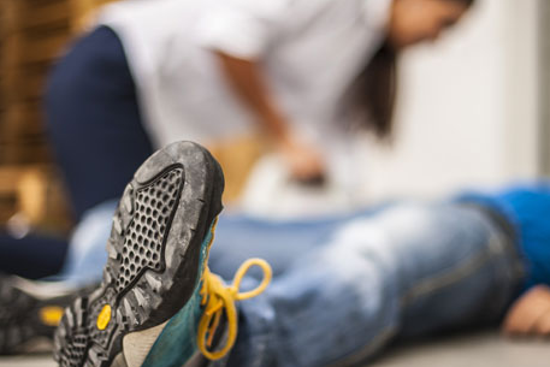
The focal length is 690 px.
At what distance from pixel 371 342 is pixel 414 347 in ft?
0.95

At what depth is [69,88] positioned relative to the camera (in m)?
1.62

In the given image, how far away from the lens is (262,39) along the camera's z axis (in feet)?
5.60

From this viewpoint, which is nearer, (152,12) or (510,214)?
(510,214)

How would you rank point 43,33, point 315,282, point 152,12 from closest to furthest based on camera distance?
point 315,282 < point 152,12 < point 43,33

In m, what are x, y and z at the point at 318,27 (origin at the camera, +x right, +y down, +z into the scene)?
(0.11, -0.40, 1.77)

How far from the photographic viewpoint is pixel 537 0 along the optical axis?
3375 millimetres

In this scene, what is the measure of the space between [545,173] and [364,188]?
3.36 ft

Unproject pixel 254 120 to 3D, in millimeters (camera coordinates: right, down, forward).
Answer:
(-54, -167, 1839)

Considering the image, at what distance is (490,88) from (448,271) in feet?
8.40

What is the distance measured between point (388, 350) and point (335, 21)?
0.88 meters

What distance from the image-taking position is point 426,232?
3.93 feet

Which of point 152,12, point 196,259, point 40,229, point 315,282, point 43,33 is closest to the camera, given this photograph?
point 196,259

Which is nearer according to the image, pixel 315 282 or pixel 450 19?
pixel 315 282

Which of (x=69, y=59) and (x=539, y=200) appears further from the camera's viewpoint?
(x=69, y=59)

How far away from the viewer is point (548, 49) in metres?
3.43

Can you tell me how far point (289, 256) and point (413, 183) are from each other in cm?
267

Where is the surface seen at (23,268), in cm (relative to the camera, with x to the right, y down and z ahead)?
(-51, 17, 141)

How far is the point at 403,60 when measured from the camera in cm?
391

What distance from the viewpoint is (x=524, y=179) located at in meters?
3.37

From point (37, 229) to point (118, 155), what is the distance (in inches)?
46.3

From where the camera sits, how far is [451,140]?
3730mm

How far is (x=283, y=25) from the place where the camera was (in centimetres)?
172
